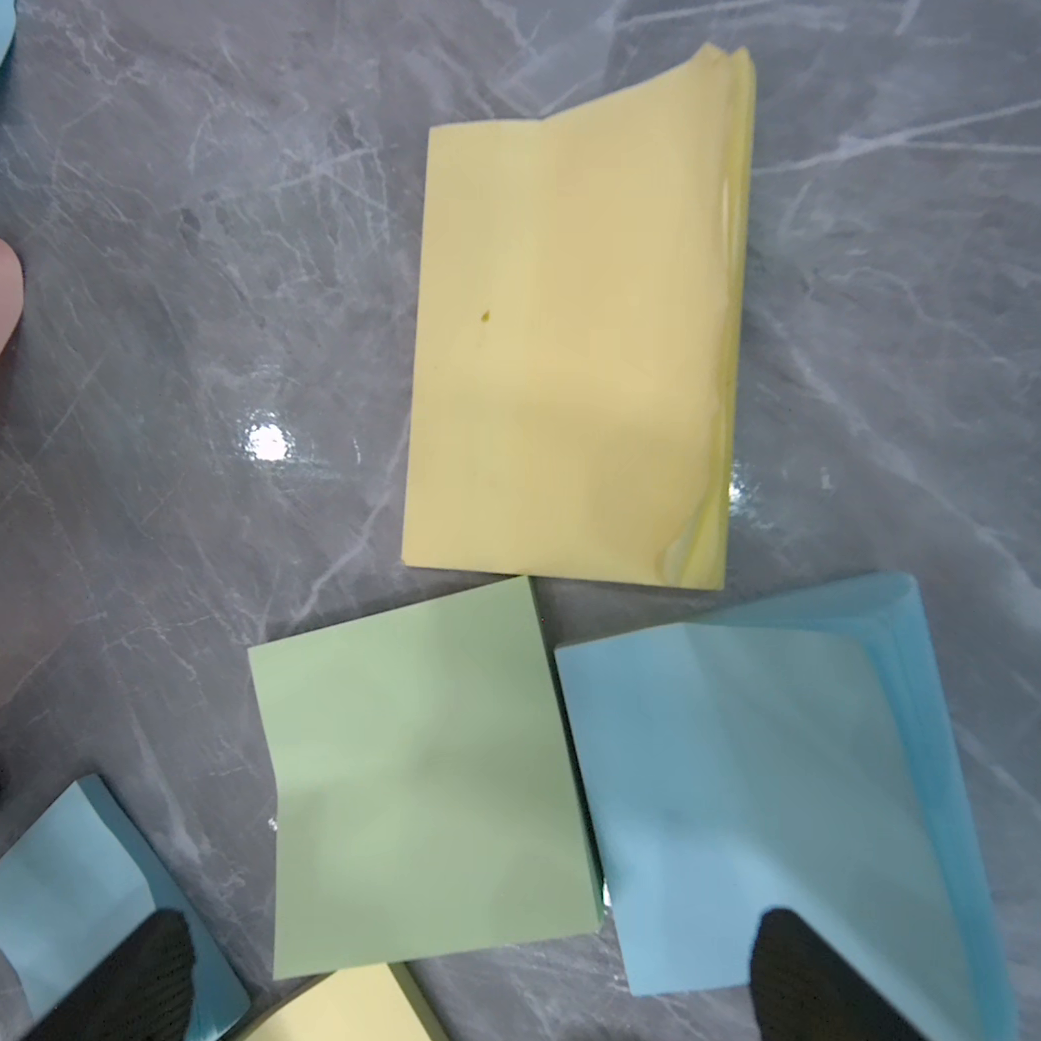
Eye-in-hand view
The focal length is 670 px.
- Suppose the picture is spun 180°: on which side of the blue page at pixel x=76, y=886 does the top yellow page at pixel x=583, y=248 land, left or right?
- left
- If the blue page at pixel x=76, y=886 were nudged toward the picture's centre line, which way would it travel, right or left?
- right
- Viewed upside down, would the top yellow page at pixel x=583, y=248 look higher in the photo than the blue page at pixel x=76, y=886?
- no
